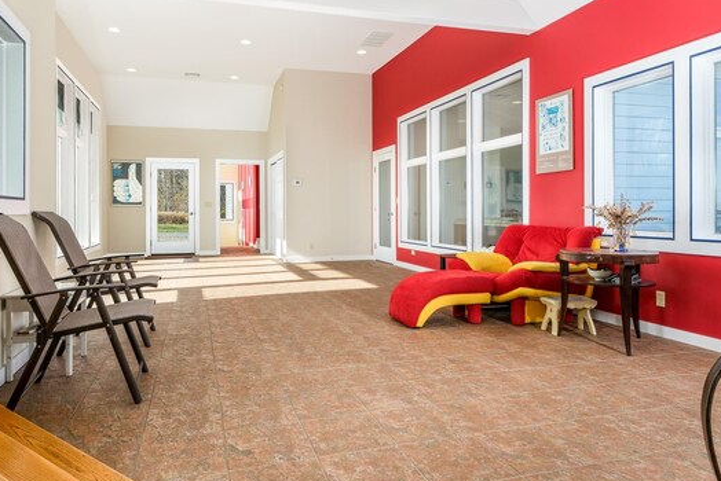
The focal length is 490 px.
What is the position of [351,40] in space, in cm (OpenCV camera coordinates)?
(-15, -322, 788)

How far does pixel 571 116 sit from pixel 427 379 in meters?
3.28

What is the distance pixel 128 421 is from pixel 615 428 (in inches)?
90.9

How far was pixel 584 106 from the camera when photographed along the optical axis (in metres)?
4.79

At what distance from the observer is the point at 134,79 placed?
32.4 ft

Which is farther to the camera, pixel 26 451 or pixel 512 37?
pixel 512 37

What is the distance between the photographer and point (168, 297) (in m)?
5.73

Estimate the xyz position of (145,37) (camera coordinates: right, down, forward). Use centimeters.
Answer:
(-339, -319, 752)

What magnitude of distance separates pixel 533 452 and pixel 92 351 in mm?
3059

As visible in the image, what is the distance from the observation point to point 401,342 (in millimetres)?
3825

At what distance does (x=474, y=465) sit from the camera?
77.8 inches

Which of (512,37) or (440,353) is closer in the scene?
(440,353)

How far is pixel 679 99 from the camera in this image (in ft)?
12.8

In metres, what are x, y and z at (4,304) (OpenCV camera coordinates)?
(-2.12, 0.38, 2.80)

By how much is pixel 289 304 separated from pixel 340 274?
261cm

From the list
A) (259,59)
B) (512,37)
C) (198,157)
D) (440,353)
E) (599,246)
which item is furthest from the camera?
(198,157)

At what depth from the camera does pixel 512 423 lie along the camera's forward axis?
92.9 inches

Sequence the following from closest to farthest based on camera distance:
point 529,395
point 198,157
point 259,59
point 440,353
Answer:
point 529,395
point 440,353
point 259,59
point 198,157

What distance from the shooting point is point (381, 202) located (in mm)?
9835

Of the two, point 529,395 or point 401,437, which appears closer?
point 401,437

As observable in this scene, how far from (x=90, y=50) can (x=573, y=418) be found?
892 centimetres

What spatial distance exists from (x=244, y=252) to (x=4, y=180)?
9.19 meters

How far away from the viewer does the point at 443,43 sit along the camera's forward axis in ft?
23.6
